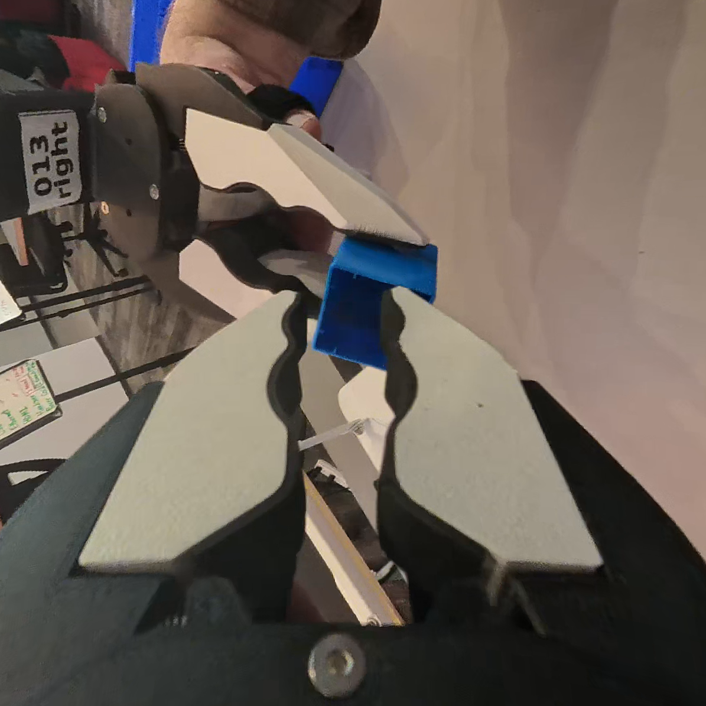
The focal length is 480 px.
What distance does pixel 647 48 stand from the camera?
0.272 m

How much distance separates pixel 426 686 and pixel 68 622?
41mm

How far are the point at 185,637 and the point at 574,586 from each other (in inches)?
1.85

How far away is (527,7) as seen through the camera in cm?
30.7

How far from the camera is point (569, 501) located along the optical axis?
72mm

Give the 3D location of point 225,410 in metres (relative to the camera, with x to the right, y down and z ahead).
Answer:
(-0.023, 0.010, 0.086)

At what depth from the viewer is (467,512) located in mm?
70

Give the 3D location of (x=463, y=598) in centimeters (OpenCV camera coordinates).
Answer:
(1.3, 3.0, 5.9)

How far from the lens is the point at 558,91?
0.313 m

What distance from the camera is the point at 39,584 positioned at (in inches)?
2.36

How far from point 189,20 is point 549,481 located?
0.266 m

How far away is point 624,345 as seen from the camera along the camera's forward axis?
34.5 cm

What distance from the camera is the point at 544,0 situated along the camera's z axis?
30.0cm

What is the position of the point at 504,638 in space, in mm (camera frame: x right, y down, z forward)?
(16, 30, 53)

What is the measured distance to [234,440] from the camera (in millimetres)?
80
